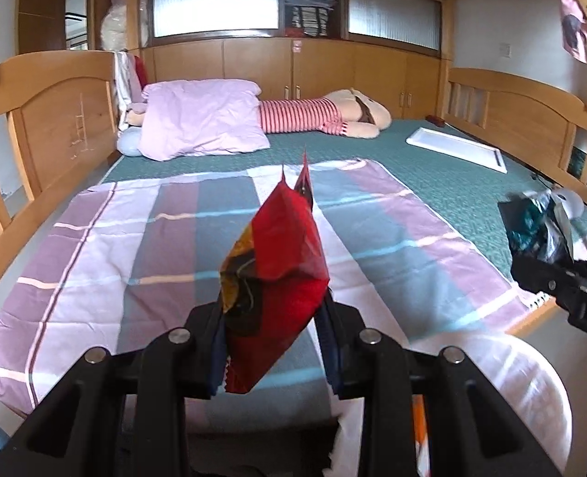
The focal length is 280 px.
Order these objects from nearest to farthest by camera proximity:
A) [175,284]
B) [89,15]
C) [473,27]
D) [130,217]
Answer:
[175,284] → [130,217] → [89,15] → [473,27]

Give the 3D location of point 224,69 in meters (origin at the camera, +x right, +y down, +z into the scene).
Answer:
(-0.361, -0.906, 1.295)

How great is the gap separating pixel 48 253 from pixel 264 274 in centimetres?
62.5

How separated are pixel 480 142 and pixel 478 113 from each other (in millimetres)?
193

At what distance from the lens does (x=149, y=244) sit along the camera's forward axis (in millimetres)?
521

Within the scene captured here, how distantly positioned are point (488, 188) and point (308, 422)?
3.059 feet

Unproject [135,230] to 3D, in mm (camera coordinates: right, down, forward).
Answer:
(-346, -11, 555)

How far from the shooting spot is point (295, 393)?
31.2cm

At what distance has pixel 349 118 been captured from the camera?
3.991 ft

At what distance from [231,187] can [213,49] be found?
101.6 cm

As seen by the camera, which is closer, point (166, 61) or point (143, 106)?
point (143, 106)

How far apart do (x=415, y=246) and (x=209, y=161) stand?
706 mm

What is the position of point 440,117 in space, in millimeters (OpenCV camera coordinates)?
(1053, -820, 1666)

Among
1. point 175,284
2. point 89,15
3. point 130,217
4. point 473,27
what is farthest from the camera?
point 473,27

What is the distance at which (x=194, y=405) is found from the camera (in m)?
0.285

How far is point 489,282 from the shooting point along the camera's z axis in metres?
0.448

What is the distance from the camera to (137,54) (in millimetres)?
1082

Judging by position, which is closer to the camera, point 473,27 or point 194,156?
point 194,156

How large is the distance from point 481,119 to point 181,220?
1704mm

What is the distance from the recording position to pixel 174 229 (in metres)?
0.570

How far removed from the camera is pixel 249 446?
0.275 m

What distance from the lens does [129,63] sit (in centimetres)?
94.7
